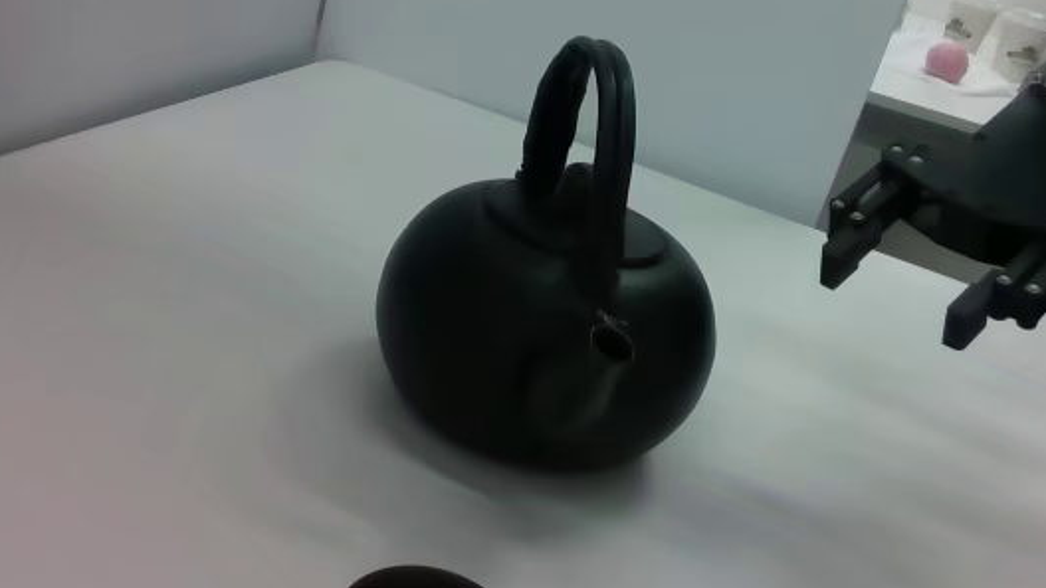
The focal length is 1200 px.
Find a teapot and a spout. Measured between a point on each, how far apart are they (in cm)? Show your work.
Teapot: pixel (545, 321), depth: about 39.2 cm
Spout: pixel (573, 383), depth: about 39.4 cm
Offset in the image plane: about 2.2 cm
Depth offset = 39.4 - 39.2 = 0.2 cm
Straight-line distance = sqrt(offset in the image plane^2 + depth offset^2) = sqrt(2.2^2 + 0.2^2) = 2.2 cm
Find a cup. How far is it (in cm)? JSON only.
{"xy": [1025, 34], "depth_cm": 189.5}
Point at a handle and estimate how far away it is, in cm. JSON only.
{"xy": [585, 56], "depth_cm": 42.6}
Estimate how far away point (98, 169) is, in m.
0.59
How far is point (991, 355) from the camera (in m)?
0.69
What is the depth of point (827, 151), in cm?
81.9
